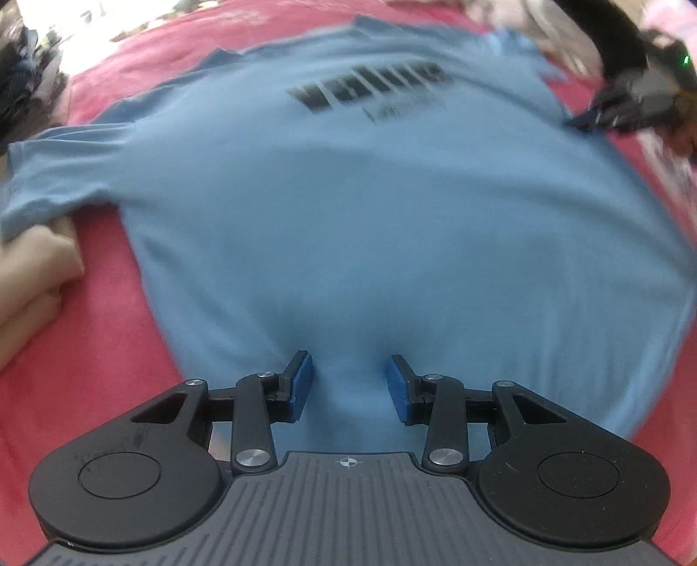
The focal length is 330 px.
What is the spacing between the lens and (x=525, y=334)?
0.550ft

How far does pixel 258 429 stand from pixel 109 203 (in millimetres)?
234

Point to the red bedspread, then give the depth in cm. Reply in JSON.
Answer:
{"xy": [87, 348], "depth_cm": 15.1}

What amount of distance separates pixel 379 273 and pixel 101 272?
0.189 metres

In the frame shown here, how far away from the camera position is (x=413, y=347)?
6.41 inches

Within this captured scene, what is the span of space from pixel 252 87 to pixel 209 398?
0.312 m

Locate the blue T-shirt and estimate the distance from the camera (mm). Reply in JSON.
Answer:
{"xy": [348, 209], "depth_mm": 202}

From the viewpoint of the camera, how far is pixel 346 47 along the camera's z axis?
33.8cm

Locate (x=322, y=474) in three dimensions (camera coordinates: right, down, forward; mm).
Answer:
(-6, 37, 56)

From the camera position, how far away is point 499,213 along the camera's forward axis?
20.6 centimetres

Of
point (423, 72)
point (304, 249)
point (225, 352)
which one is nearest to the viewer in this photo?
point (225, 352)

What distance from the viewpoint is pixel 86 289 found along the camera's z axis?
168mm

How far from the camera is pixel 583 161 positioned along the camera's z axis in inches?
9.91

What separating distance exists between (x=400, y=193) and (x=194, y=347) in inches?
6.30

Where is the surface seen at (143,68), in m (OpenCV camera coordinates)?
(-0.329, -0.337, 0.341)

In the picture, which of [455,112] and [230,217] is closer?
[230,217]

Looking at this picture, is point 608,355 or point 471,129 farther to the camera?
point 471,129

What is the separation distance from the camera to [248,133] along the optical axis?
238mm

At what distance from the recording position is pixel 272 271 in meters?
0.179
